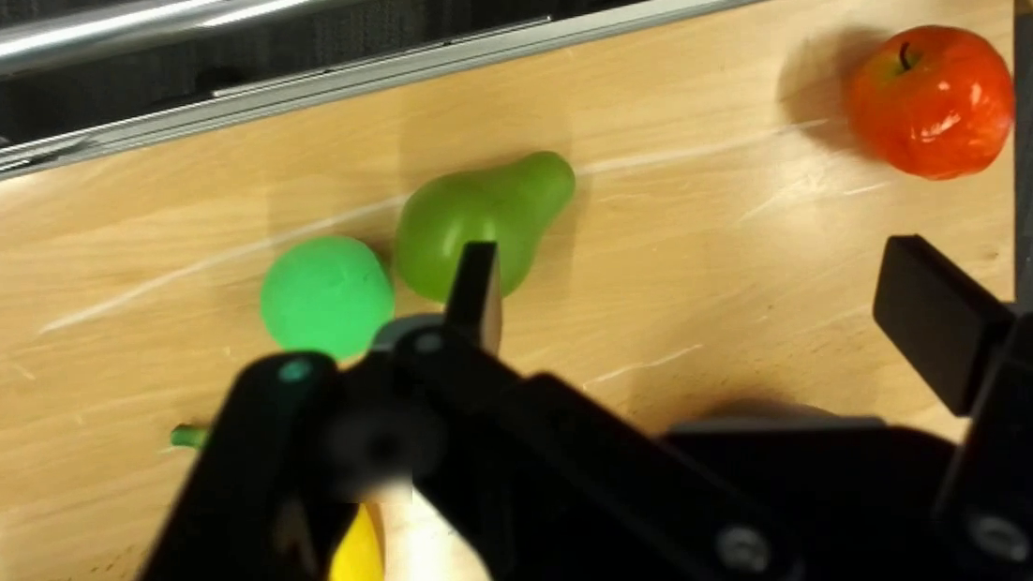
Q1. Suppose the image is rotated 180 degrees. Which of the small red fruit near 930,95 or the green pear-shaped fruit near 497,204 would end up nearer the bottom edge?
A1. the small red fruit

Q2. If you nudge a selection box from the green ball to the small red fruit near 930,95 on this image using arrow keys, do you press right or left?
A2. right

Q3. Reading the image line by line, starting at the top like a page of text, which of the small red fruit near 930,95 or the green ball comes earlier?
A3. the small red fruit

Q4. If the photo is flipped horizontally, on which side of the green pear-shaped fruit near 497,204 would the green ball appear: right or left?
A4. right

Q5. Is it true that the small red fruit near 930,95 is anywhere but the left half of the image?
A5. yes

